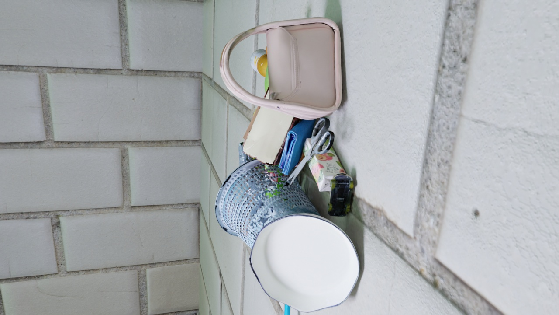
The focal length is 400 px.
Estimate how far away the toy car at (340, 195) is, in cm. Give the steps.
Edge pixels: (344, 173), (339, 216)
Physical span ≈ 8.2 cm
Apparent span = √((344 − 339)² + (216 − 173)²) = 43 px
Distance from the camera = focal length × physical span ÷ apparent span = 400 × 8.2 ÷ 43 = 76.3 cm
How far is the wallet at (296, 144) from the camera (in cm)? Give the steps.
Edge pixels: (311, 120), (284, 174)
Physical span ≈ 13.4 cm
Apparent span = √((311 − 284)² + (174 − 120)²) = 60 px
Distance from the camera = focal length × physical span ÷ apparent span = 400 × 13.4 ÷ 60 = 89.3 cm
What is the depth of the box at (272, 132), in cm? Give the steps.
Edge pixels: (279, 110), (257, 159)
Physical span ≈ 11.6 cm
Apparent span = √((279 − 257)² + (159 − 110)²) = 54 px
Distance from the camera = focal length × physical span ÷ apparent span = 400 × 11.6 ÷ 54 = 85.9 cm
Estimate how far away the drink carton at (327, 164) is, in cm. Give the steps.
Edge pixels: (307, 138), (330, 191)
Physical span ≈ 11.7 cm
Apparent span = √((330 − 307)² + (191 − 138)²) = 58 px
Distance from the camera = focal length × physical span ÷ apparent span = 400 × 11.7 ÷ 58 = 80.7 cm
